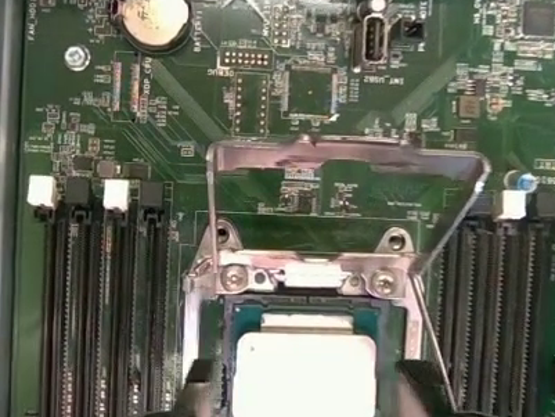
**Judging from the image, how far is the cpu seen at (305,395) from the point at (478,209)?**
7.8 centimetres.

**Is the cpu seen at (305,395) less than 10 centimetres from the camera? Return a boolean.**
False

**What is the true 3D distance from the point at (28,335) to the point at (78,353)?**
1.6 centimetres.

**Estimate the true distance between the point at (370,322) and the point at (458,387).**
3.8 centimetres.

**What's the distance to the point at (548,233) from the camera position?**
17.6 centimetres.

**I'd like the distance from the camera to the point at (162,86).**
16.9 centimetres.

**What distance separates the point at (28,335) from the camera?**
17.2 centimetres.

